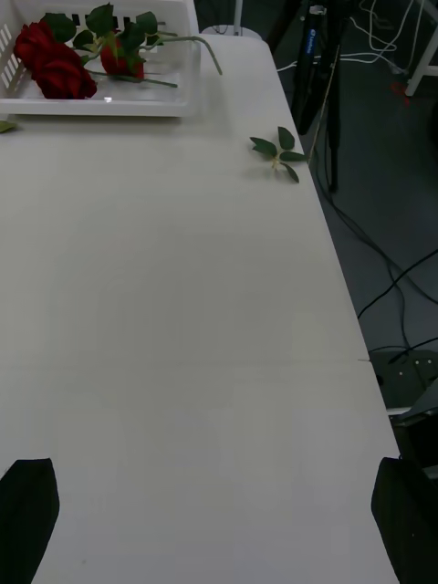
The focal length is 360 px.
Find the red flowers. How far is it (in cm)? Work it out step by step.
Position in the image: (64, 67)
Opposite edges: (33, 79), (73, 50)
Span in the image = √((73 - 33)² + (79 - 50)²) = 49 px
True span ≈ 8.7 cm
Depth = focal length · true span / span in the image = 360 · 8.7 / 49 = 63.9 cm
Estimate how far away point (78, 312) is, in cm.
41.2
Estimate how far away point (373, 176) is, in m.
1.859
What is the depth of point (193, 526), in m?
0.303
